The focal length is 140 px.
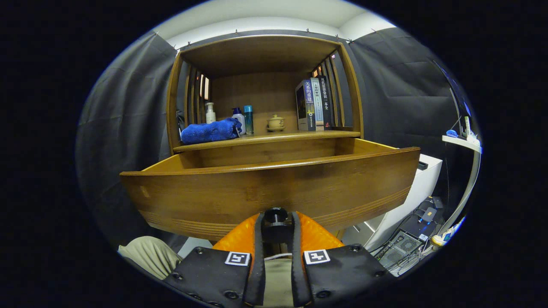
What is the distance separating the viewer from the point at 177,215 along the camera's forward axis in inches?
5.76

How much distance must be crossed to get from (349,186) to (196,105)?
0.64 metres

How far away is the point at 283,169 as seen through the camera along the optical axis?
14.1cm

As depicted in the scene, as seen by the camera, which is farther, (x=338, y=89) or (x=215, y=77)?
(x=215, y=77)

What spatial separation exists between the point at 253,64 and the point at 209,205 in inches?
26.22

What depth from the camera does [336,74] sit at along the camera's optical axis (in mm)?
434

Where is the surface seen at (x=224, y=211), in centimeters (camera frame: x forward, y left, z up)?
(14.9, 6.6, -8.0)

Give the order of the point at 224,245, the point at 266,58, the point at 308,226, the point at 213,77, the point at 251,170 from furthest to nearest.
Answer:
1. the point at 213,77
2. the point at 266,58
3. the point at 251,170
4. the point at 308,226
5. the point at 224,245

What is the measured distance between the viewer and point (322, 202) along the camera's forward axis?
156 mm

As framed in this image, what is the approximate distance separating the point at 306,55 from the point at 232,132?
49.9cm

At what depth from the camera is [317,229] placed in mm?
101

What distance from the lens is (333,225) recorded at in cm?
16.8

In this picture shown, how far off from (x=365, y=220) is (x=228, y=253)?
21.9 cm

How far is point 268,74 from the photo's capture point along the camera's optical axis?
63.5 cm

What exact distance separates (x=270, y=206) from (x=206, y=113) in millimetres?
623

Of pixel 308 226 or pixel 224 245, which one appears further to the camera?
pixel 308 226

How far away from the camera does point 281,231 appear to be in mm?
112

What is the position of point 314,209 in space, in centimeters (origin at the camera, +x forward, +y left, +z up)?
(15.8, -4.6, -7.8)

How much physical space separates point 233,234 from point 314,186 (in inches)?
4.07

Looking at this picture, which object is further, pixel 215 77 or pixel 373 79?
pixel 373 79

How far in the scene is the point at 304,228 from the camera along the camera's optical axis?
0.348ft

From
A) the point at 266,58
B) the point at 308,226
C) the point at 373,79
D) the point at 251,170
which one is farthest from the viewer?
the point at 373,79

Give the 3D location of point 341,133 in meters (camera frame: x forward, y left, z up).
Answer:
(0.361, -0.182, 0.071)
